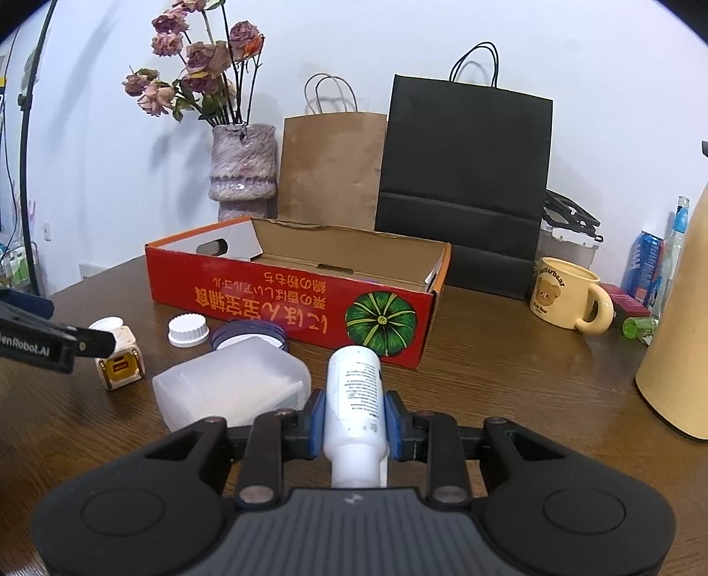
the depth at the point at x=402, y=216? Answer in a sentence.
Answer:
It's roughly 0.484m from the lens.
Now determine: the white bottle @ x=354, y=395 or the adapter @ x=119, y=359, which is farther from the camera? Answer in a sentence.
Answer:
The adapter sits farther back.
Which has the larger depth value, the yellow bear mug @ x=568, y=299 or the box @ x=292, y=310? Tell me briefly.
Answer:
The yellow bear mug, by depth.
